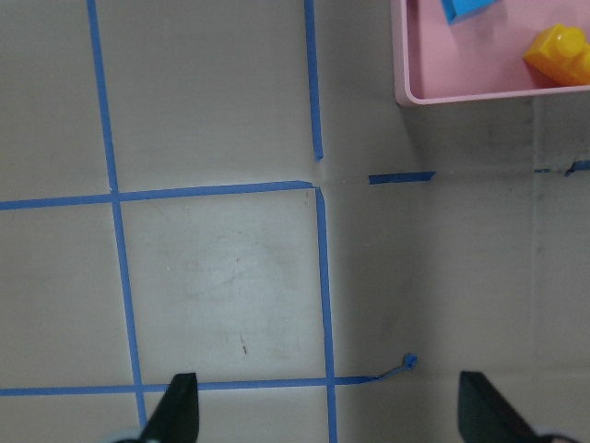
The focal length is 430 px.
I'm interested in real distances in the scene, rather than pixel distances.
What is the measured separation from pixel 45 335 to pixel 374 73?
0.505 metres

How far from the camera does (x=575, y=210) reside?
1.562ft

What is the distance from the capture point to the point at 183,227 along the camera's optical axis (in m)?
0.503

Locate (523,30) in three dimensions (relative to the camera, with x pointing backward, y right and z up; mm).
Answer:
(-452, 240, 204)

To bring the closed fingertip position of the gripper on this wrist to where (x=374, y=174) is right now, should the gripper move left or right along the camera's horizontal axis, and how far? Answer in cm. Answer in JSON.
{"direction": "right", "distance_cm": 7.5}

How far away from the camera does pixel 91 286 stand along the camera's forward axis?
0.519 m

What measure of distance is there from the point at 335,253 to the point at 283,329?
0.111 metres

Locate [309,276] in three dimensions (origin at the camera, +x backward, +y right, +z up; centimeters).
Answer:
(-50.3, 1.4, -6.3)

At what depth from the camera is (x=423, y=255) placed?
0.492 m

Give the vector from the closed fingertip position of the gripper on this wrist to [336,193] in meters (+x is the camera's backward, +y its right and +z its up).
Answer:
(-0.327, 0.032, 0.092)

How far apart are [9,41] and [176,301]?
352 millimetres

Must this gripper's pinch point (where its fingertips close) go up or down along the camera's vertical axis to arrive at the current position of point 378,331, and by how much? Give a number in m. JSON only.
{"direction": "down", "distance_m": 0.071}

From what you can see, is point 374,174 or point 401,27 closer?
point 401,27

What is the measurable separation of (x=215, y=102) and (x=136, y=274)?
0.224m

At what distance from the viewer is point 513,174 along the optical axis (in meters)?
0.474

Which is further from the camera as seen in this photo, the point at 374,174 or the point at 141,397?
the point at 141,397

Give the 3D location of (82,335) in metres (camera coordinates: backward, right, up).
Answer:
(-0.529, -0.266, -0.139)

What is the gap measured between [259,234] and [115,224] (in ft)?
0.563

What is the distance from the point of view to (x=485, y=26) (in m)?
0.453

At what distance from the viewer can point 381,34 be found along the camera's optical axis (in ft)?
1.510

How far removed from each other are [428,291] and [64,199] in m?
0.441

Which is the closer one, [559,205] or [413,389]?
[559,205]

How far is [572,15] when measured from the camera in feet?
1.471

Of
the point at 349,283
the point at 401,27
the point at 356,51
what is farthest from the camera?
the point at 349,283

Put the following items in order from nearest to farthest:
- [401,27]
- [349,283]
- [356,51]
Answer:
[401,27], [356,51], [349,283]

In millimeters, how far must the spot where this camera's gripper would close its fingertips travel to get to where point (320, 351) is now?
368

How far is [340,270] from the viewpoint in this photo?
0.500m
